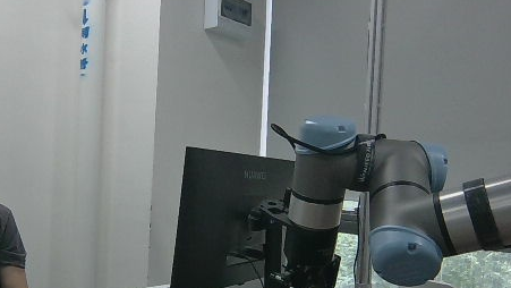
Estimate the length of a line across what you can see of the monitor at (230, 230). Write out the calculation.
Actual size ~ 31.3 cm
Edge pixels: (224, 286), (240, 154)
Apparent size = sqrt((240 - 224)**2 + (286 - 154)**2) = 133 px
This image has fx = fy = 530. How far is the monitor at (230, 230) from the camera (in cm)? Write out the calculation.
Distance = focal length * actual size / apparent size = 530 * 31.3 / 133 = 124.7 cm
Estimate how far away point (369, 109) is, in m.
1.375
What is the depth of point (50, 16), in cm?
276.8
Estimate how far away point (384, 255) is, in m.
0.591
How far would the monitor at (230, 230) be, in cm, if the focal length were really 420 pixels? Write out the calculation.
Distance = focal length * actual size / apparent size = 420 * 31.3 / 133 = 98.8 cm
